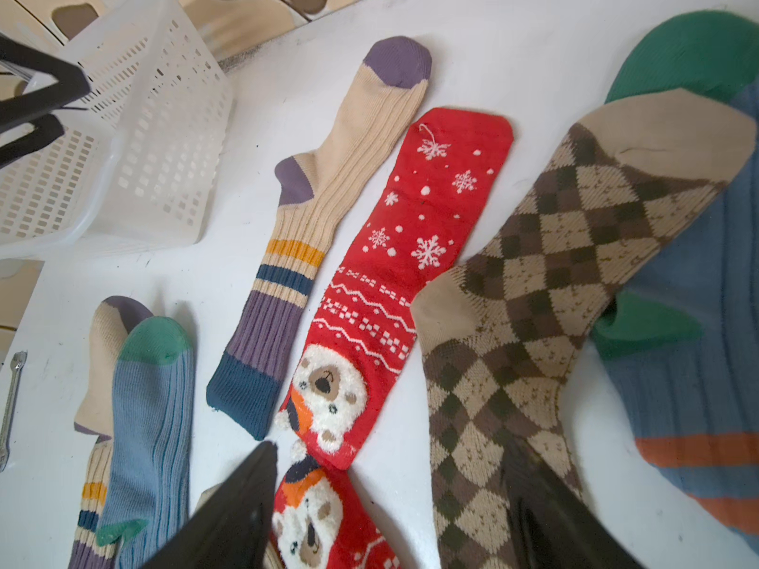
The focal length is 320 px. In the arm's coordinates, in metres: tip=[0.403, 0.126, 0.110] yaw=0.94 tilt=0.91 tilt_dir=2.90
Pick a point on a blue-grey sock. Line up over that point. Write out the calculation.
Blue-grey sock: pixel (735, 296)
Where the gripper would land: (453, 440)
Error right in the picture ≈ 0.126 m
Error up in the picture ≈ 0.058 m
Picture right, in the arm's axes = (cos(yaw), sin(yaw)) = (cos(0.94), sin(0.94)) = (0.590, 0.808)
Picture up, in the arm's axes = (-sin(yaw), cos(yaw)) = (-0.808, 0.590)
Move = error right * picture right + error up * picture up = 0.126 * (0.590, 0.808) + 0.058 * (-0.808, 0.590) = (0.027, 0.136) m
Goal = tip + move = (0.403, 0.126) + (0.027, 0.136) = (0.430, 0.262) m
Length of the move = sqrt(0.027^2 + 0.136^2) = 0.139 m
Lined up before the move (within 0.02 m)? 0.139 >= 0.02, so no
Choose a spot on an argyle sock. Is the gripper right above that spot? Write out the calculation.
Argyle sock: pixel (563, 236)
Where the gripper would land: (453, 440)
Error right in the picture ≈ 0.067 m
Error up in the picture ≈ 0.098 m
Picture right, in the arm's axes = (cos(yaw), sin(yaw)) = (cos(0.94), sin(0.94)) = (0.590, 0.808)
Picture up, in the arm's axes = (-sin(yaw), cos(yaw)) = (-0.808, 0.590)
Move = error right * picture right + error up * picture up = 0.067 * (0.590, 0.808) + 0.098 * (-0.808, 0.590) = (-0.040, 0.112) m
Goal = tip + move = (0.403, 0.126) + (-0.040, 0.112) = (0.363, 0.238) m
Length of the move = sqrt((-0.040)^2 + 0.112^2) = 0.119 m
Lined up (within 0.02 m)? 0.119 >= 0.02, so no
